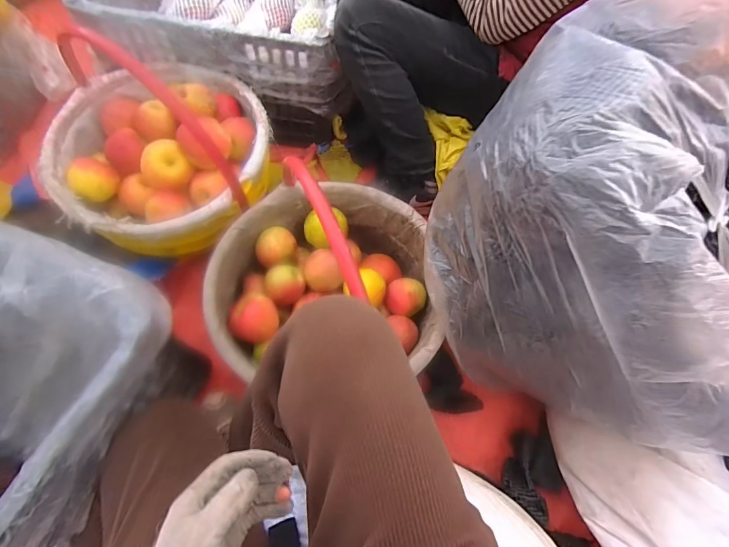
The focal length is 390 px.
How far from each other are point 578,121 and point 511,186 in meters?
0.079

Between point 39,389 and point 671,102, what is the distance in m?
0.964

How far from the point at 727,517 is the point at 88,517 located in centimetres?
80.0

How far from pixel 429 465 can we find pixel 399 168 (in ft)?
2.009

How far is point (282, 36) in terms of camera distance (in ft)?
2.295

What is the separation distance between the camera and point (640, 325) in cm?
33.3

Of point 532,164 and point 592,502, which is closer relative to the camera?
point 532,164

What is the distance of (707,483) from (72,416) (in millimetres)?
789

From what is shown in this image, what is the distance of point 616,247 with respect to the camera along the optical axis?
12.67 inches

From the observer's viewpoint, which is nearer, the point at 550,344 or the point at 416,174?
the point at 550,344

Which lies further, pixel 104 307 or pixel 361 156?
pixel 361 156

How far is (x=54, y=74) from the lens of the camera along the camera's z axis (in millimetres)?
844

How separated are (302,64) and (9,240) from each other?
55.3 centimetres

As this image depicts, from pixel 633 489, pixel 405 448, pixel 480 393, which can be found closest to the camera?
pixel 405 448

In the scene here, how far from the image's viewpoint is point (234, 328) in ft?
2.008

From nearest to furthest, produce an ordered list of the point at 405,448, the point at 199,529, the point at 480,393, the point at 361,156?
the point at 199,529
the point at 405,448
the point at 480,393
the point at 361,156

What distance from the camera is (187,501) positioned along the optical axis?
0.313 metres

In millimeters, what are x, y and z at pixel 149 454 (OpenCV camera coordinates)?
(-263, 221, 488)

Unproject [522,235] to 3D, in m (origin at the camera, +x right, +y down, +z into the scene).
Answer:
(0.163, -0.040, 0.404)

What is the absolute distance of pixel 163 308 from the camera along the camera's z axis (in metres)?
0.520

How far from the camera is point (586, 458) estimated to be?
619 millimetres

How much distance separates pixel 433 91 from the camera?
0.772 metres

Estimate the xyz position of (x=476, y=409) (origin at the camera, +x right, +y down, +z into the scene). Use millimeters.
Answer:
(209, 251, 737)
